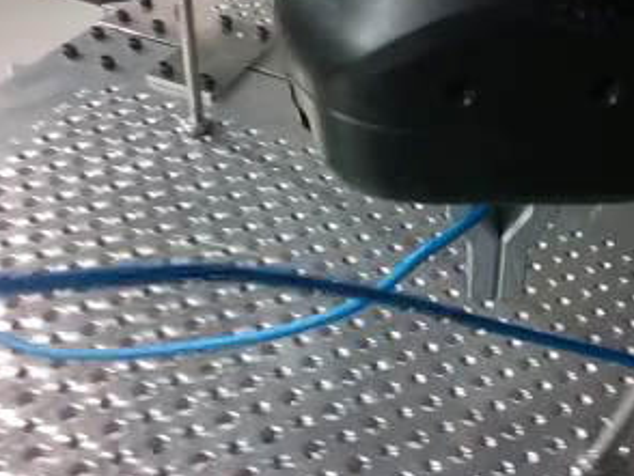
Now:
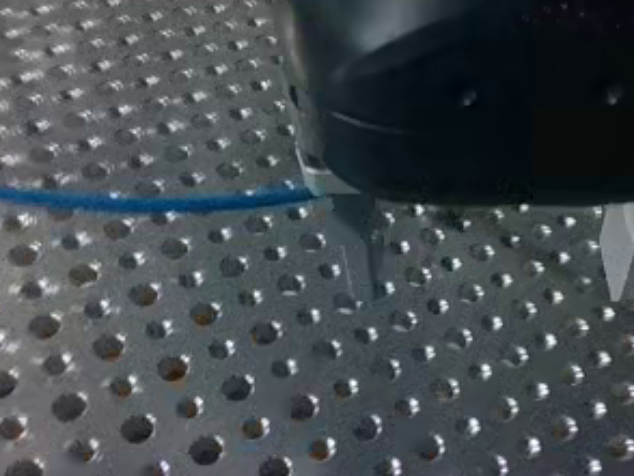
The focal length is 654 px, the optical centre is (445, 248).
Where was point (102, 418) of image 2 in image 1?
out of view
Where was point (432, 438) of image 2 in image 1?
out of view
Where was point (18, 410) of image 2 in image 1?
out of view
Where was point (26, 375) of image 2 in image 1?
out of view
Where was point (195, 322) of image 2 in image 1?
out of view
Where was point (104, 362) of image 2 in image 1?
out of view
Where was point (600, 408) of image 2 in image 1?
out of view
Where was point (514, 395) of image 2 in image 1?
out of view
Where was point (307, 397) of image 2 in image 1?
out of view
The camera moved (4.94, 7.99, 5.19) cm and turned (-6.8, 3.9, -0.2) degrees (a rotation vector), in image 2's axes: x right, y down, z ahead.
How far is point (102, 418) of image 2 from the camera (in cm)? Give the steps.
Same point in image 1: out of view, so can't triangulate
Depth by eye ≈ 18.3 cm
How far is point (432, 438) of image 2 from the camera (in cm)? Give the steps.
Same point in image 1: out of view, so can't triangulate
Depth by eye ≈ 19.8 cm
